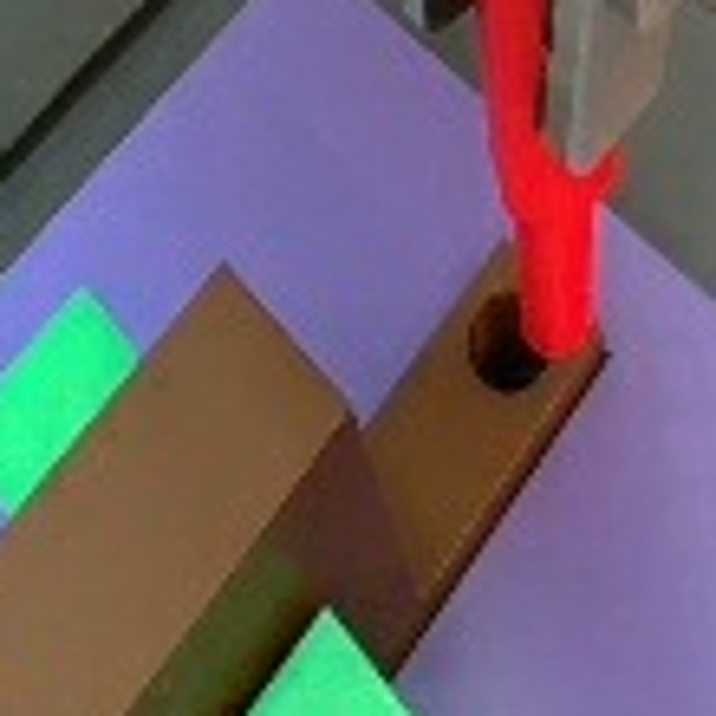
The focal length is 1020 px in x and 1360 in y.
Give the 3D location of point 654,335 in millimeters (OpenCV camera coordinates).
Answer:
(69, -4, 232)

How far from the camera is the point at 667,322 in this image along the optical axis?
232 mm

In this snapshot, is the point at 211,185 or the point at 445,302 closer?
the point at 445,302

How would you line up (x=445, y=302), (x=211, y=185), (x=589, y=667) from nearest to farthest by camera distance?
(x=589, y=667), (x=445, y=302), (x=211, y=185)

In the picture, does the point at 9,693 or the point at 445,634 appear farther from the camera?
the point at 445,634

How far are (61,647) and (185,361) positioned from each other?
35mm

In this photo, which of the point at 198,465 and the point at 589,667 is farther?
the point at 589,667

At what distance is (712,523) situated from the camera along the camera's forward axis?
21.4cm

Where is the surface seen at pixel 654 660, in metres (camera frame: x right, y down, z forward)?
(0.061, 0.046, 0.207)

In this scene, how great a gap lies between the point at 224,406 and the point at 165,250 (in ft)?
0.390

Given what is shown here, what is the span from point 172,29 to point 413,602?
0.218 metres

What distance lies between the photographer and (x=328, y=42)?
0.920ft

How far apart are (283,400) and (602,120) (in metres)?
0.056

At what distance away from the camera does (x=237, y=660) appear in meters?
0.159

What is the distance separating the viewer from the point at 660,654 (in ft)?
0.679

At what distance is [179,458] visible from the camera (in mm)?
153

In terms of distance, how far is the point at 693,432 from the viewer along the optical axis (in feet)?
0.727

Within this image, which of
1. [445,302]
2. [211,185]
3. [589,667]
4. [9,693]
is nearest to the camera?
[9,693]

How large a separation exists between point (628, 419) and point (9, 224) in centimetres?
22.0

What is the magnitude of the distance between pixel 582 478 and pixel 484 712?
0.142 feet

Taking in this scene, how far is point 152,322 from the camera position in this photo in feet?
0.853

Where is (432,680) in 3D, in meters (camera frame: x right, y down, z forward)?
(0.016, 0.050, 0.215)

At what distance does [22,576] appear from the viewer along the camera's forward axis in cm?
15.1
